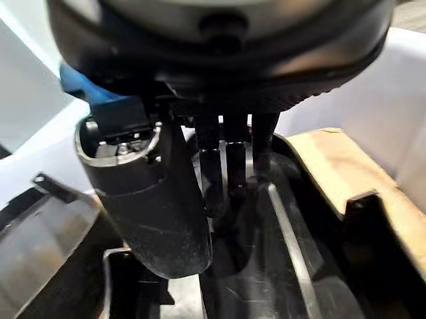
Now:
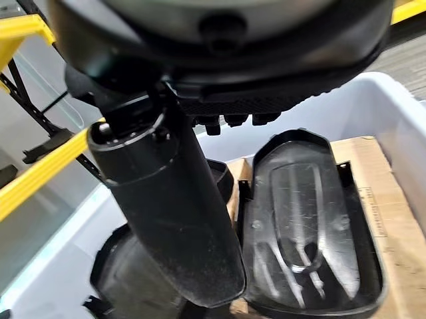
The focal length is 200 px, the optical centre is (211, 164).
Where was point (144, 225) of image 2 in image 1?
on the gripper
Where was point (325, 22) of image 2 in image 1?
on the gripper
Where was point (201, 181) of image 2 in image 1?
on the gripper
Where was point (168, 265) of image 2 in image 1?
on the gripper
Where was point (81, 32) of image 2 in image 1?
on the gripper
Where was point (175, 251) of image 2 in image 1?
on the gripper
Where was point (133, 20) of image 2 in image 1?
on the gripper
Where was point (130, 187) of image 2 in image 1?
on the gripper
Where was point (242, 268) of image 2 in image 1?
on the gripper
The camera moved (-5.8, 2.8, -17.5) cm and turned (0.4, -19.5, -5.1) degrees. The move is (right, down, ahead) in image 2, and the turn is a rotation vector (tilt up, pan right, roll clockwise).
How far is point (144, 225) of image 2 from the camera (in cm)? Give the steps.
In image 1: it moves with the camera, so can't triangulate
Estimated depth ≈ 7.0 cm
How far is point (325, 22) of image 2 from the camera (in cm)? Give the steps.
In image 1: it moves with the camera, so can't triangulate
Estimated depth ≈ 4.2 cm
